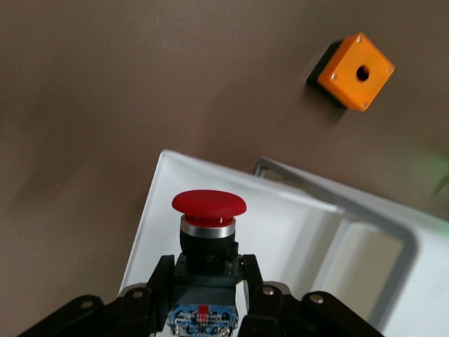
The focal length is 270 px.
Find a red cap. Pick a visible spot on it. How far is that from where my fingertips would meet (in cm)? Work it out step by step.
Where the fingertips would meet: pixel (208, 268), depth ≈ 16.4 cm
Red cap: pixel (209, 208), depth ≈ 13.2 cm
Ahead = object depth − fingertip depth = 13.2 − 16.4 = -3.2 cm
Right of the fingertips ≈ 0.3 cm
Down from the fingertips ≈ -4.1 cm
Straight-line distance = √(ahead² + right² + down²) = √((-3.2)² + 0.3² + (-4.1)²) = 5.2 cm
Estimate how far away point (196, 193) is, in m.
0.15
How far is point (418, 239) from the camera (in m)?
0.17
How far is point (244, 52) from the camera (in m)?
0.39
